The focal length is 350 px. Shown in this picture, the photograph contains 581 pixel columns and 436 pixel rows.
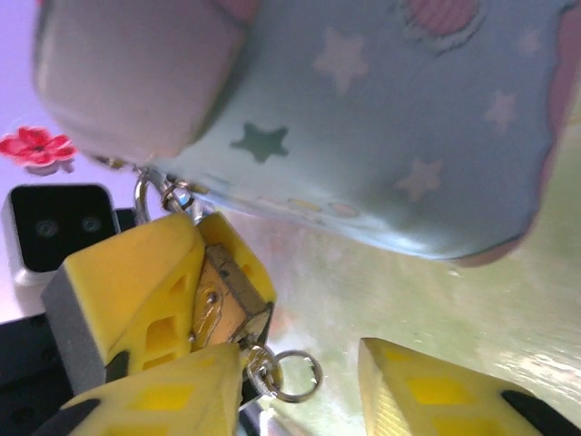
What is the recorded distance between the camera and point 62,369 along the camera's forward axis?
5.00 inches

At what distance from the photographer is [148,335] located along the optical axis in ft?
0.317

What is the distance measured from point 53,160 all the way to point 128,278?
2.215 feet

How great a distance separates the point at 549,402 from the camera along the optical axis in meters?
0.106

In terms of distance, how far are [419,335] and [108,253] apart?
12.5 cm

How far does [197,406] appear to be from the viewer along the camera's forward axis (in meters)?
0.061

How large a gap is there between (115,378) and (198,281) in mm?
31

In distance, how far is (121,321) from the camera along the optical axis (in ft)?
0.285

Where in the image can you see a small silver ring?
[292,374]

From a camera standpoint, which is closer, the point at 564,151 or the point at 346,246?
the point at 564,151

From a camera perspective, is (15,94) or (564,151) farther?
(15,94)

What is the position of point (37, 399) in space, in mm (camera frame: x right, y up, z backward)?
(-87, -61, -119)

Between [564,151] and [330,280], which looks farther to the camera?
[330,280]

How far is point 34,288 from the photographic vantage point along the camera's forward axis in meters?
0.150

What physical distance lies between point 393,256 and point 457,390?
0.095 meters

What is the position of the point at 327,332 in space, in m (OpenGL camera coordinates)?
(0.021, -0.071, -0.219)

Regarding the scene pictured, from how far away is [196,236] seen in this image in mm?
95

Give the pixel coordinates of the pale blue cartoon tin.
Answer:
(381, 136)

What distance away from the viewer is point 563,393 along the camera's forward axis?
0.336 feet
